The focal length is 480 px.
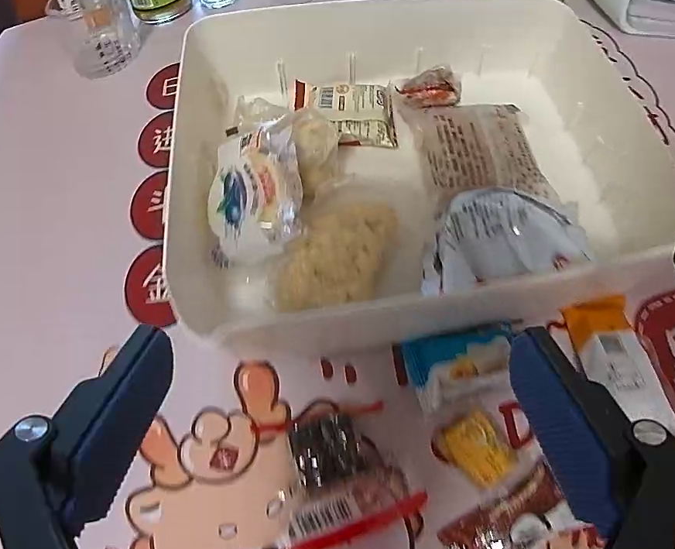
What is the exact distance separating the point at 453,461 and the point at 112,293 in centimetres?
25.2

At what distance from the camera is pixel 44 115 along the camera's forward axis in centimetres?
39.2

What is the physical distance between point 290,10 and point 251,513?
0.345 meters

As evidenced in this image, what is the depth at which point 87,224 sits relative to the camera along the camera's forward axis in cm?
33.8

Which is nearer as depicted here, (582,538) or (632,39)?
(582,538)

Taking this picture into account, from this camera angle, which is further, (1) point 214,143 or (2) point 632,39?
(2) point 632,39

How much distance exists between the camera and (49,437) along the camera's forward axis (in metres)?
0.071

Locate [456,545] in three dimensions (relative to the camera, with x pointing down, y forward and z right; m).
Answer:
(0.160, 0.240, 0.068)

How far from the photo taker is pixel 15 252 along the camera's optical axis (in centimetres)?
32.7

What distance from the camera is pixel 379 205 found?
11.97 inches

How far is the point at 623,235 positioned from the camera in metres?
0.314

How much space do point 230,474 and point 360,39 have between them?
33.0cm

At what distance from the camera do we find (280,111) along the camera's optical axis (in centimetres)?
31.0

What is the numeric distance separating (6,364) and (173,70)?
0.308 metres

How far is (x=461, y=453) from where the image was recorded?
0.250 metres

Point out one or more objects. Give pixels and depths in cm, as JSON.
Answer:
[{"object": "round pink printed table", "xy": [29, 223], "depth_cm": 33.9}]

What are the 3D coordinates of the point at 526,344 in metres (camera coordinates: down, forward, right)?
(0.018, 0.107, 0.045)

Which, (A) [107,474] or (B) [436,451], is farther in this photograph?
(B) [436,451]
